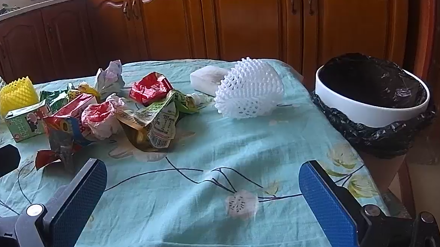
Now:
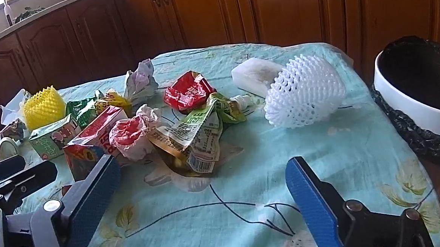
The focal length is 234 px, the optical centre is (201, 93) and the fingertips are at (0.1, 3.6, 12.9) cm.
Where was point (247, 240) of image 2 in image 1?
[196, 194]
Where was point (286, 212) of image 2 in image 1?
[229, 174]
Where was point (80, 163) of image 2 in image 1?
[54, 134]
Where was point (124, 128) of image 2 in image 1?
[95, 109]
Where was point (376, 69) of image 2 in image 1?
[317, 77]
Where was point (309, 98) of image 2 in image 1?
[251, 92]
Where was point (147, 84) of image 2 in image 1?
[115, 81]
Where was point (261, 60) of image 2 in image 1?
[217, 68]
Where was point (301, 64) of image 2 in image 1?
[246, 64]
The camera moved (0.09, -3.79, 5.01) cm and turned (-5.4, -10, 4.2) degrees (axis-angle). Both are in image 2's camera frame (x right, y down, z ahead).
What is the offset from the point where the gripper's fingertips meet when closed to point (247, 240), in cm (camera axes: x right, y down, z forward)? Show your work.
In image 1: (196, 194)
Lens distortion: too large to triangulate
Depth: about 13.9 cm
Right of the camera: about 3.3 cm
Down from the camera: about 10.4 cm
From the fingertips = (right, down, depth) - fingertips = (3.3, 10.4, 13.9) - (0.1, 3.6, 12.9) = (3.2, 6.8, 1.0) cm
Between the fingers? no
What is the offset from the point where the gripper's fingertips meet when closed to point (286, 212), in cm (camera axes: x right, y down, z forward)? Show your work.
In image 1: (229, 174)
Lens distortion: too large to triangulate
Depth: about 15.0 cm
Right of the camera: about 6.4 cm
Down from the camera: about 8.9 cm
From the fingertips = (right, down, depth) - fingertips = (6.4, 8.9, 15.0) - (0.1, 3.6, 12.9) = (6.3, 5.3, 2.1) cm
Between the fingers? no
